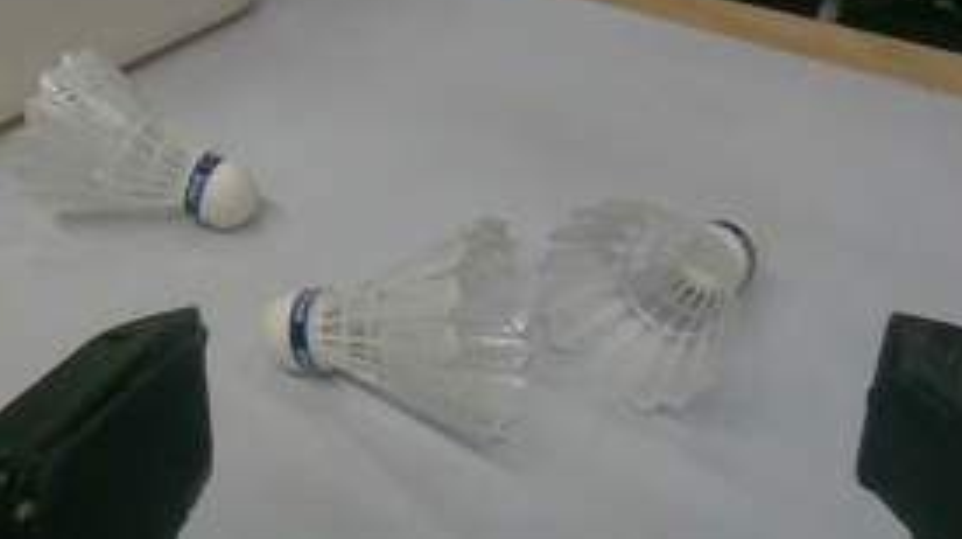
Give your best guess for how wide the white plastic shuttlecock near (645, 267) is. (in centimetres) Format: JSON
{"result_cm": 6.4}
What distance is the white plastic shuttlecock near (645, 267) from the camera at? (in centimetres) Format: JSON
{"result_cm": 25.8}
